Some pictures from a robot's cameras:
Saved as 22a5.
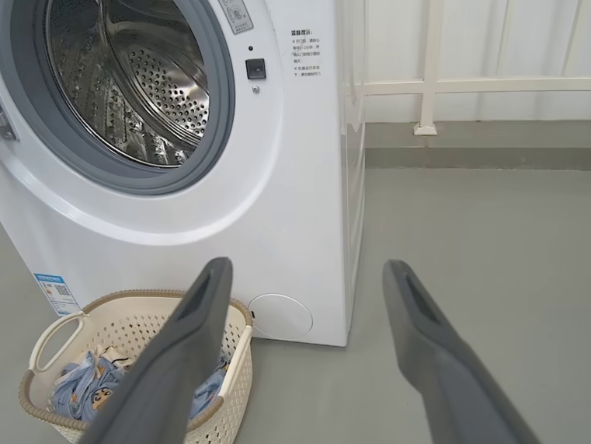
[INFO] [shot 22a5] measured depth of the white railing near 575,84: 42.0 inches
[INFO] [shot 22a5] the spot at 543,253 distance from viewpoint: 31.3 inches
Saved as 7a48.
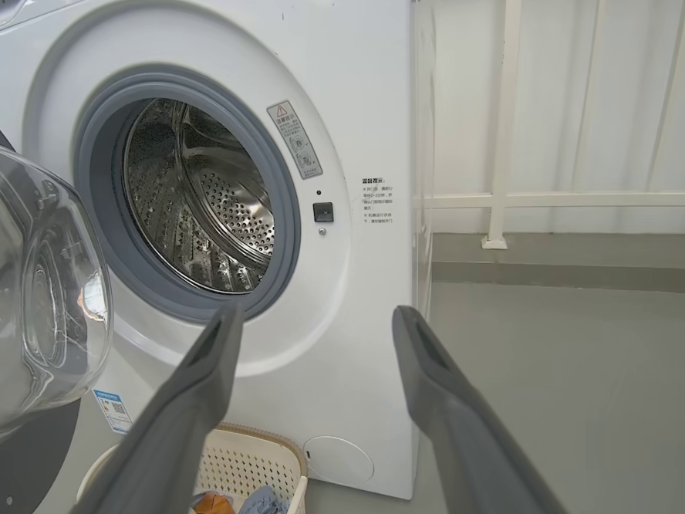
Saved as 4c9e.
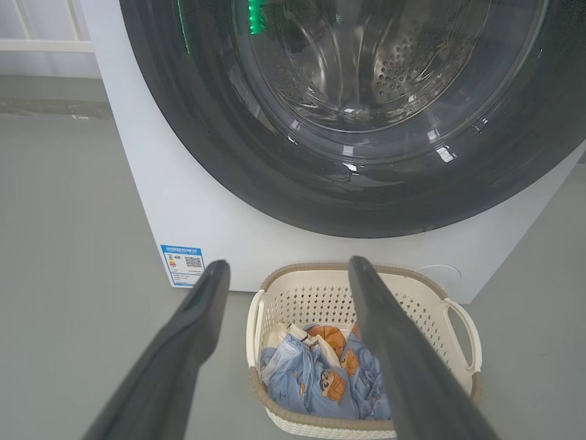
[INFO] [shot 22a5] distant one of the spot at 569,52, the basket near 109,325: the spot at 569,52
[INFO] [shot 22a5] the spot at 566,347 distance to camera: 23.6 inches
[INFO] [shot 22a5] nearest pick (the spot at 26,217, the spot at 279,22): the spot at 279,22
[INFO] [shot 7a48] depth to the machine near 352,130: 13.7 inches
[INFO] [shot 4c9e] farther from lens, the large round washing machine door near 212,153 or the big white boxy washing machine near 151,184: the big white boxy washing machine
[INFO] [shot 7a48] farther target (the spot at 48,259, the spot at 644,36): the spot at 644,36
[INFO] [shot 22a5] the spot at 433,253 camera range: 32.6 inches
